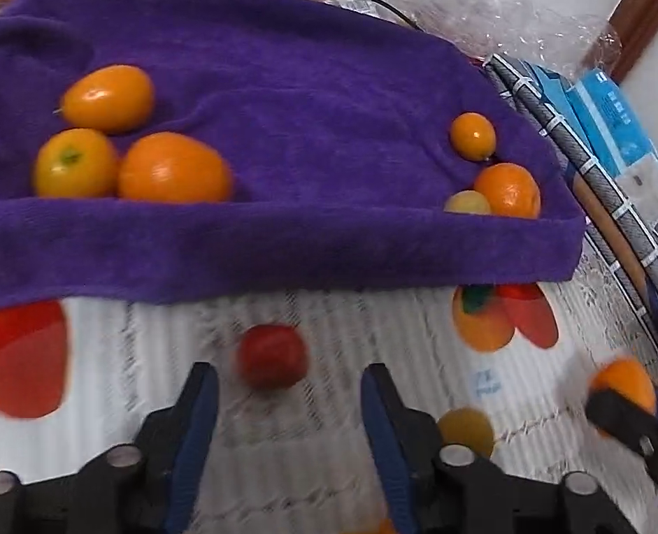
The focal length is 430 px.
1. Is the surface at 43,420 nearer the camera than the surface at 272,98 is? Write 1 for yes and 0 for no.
1
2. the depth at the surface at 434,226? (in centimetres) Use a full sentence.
The photo places the surface at 434,226 at a depth of 17.4 centimetres.
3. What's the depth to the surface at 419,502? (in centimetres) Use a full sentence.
The photo places the surface at 419,502 at a depth of 7.2 centimetres.
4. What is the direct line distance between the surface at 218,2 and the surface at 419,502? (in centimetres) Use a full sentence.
The surface at 218,2 and the surface at 419,502 sit about 29.8 centimetres from each other.
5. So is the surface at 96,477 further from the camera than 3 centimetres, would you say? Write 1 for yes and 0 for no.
1
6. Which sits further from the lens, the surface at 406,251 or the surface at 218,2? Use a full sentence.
Of the surface at 218,2 and the surface at 406,251, the one with the larger depth is the surface at 218,2.
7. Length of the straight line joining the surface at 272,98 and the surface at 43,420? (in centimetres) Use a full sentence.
The surface at 272,98 and the surface at 43,420 are 19.4 centimetres apart.
